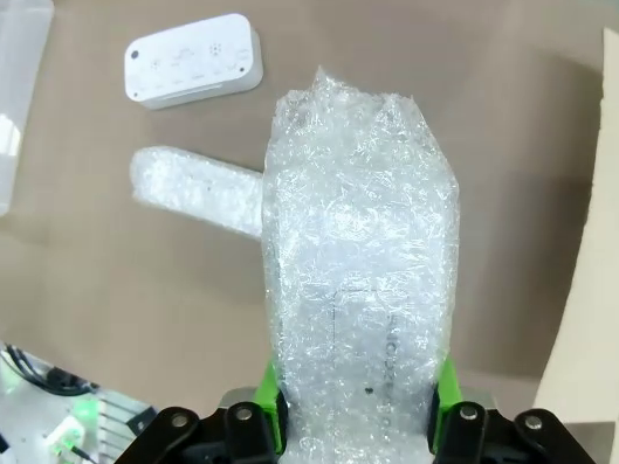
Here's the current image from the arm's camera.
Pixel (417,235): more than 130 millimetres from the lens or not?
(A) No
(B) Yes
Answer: (A)
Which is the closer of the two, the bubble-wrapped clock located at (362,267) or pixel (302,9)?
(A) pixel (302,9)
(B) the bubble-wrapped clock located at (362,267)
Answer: (B)
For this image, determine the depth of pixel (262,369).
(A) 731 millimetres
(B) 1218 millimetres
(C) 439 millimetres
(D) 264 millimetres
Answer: (C)
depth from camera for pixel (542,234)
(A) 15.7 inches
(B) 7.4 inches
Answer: (A)
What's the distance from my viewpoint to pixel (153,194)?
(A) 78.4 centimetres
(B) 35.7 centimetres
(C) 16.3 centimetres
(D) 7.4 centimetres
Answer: (B)
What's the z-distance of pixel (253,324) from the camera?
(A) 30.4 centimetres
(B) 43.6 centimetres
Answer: (B)
